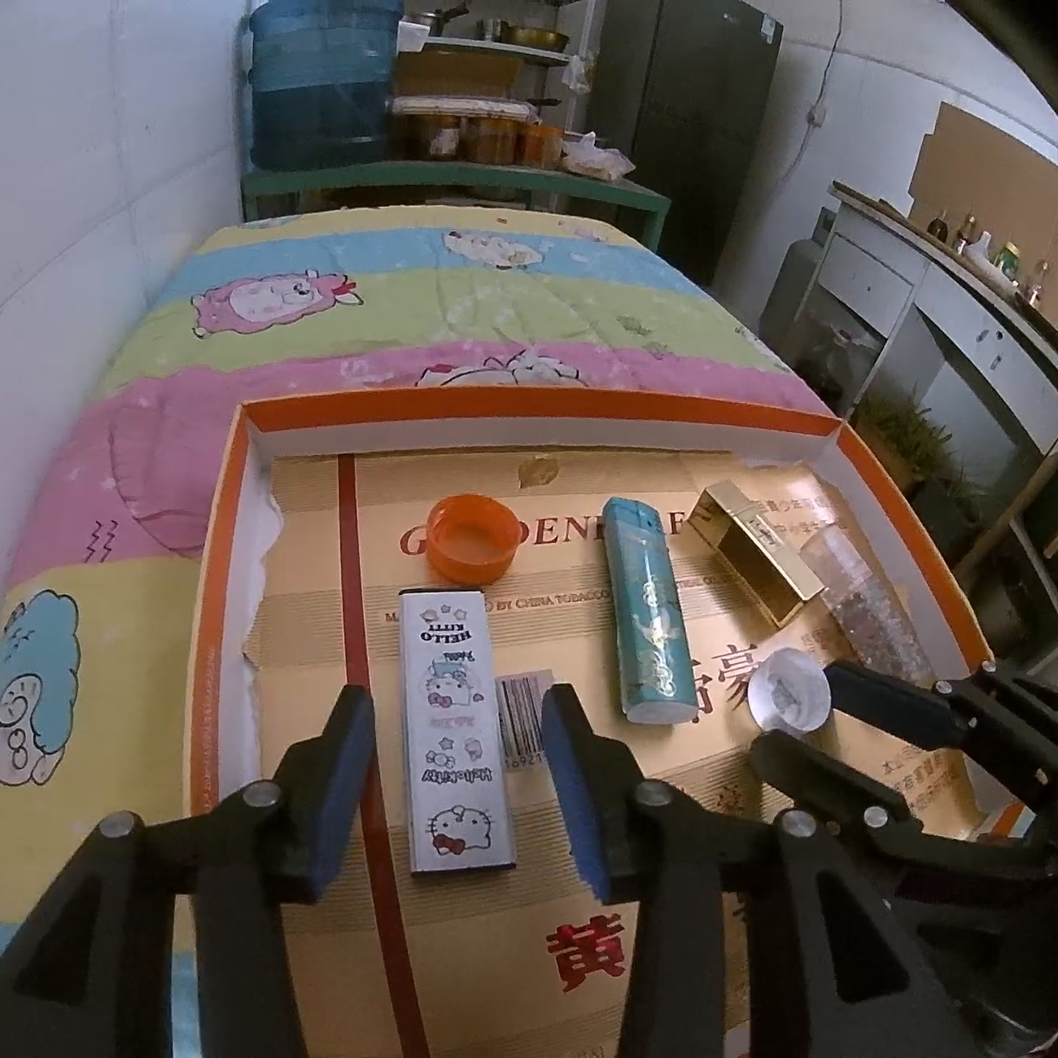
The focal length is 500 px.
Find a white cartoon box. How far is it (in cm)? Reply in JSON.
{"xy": [460, 824], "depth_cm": 10.5}
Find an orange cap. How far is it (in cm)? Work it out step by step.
Position in the image: (474, 534)
Endpoints: (426, 539), (520, 539)
Span in pixels = 520 - 426 = 94 px
True span ≈ 3.0 cm
Distance from the camera = focal length · true span / span in pixels = 500 · 3.0 / 94 = 16.0 cm
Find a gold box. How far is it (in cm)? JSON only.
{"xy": [727, 519], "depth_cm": 17.0}
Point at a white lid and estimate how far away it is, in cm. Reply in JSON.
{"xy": [785, 688], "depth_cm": 13.3}
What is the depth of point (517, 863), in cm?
11.0
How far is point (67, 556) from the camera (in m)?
0.152
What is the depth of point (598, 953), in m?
0.096
